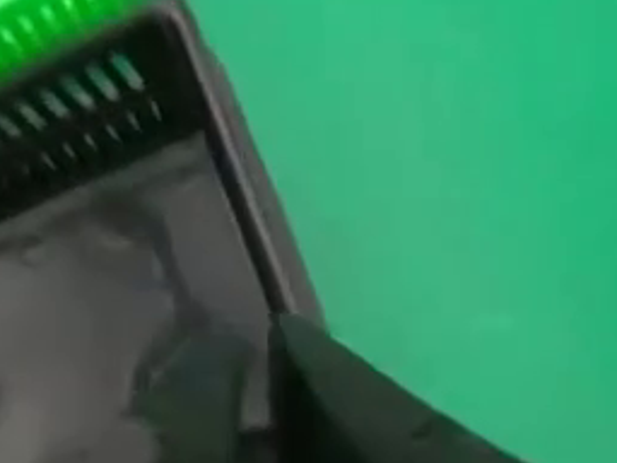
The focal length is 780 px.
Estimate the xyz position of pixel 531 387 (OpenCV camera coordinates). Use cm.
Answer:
(6.1, 4.4, 23.5)

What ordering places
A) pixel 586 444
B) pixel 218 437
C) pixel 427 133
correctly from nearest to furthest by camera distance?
pixel 218 437 < pixel 586 444 < pixel 427 133

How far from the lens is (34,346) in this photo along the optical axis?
0.234 metres

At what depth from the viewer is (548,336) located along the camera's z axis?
0.239m

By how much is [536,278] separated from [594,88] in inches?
2.57

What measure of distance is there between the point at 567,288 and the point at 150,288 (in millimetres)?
123

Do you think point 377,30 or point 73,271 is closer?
point 73,271

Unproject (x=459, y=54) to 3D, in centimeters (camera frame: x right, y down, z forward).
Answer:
(4.8, -5.8, 26.6)

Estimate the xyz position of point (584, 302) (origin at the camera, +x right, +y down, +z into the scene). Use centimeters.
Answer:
(7.8, 2.0, 24.2)

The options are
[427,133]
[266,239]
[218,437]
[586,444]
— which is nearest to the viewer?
[218,437]

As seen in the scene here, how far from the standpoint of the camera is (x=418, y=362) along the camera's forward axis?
0.237 m

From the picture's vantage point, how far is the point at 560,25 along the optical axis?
268 millimetres

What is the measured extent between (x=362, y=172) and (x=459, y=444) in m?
0.187

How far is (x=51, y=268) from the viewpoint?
24.1 cm

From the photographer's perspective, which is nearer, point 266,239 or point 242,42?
point 266,239

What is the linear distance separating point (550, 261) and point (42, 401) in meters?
0.158

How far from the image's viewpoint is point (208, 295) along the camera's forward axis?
23.9 cm

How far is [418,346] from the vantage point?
23.9 centimetres

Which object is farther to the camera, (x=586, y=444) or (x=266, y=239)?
(x=586, y=444)

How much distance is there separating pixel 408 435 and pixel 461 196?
0.185 metres

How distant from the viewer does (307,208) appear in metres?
0.251

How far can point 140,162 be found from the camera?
24.9 cm

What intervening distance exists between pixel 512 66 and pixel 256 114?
3.27 inches
